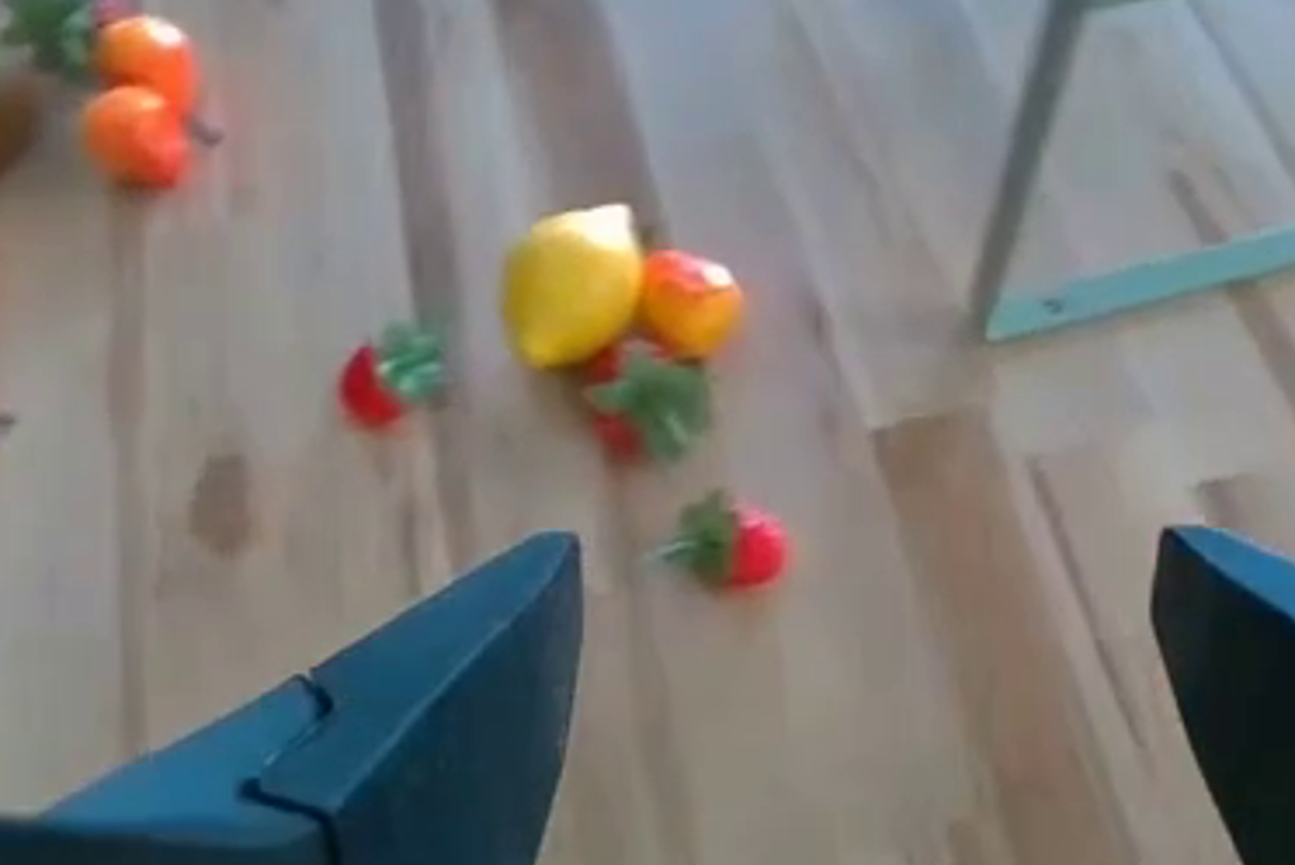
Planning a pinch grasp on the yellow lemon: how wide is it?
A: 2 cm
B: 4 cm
B
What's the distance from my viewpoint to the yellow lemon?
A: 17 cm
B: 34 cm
B
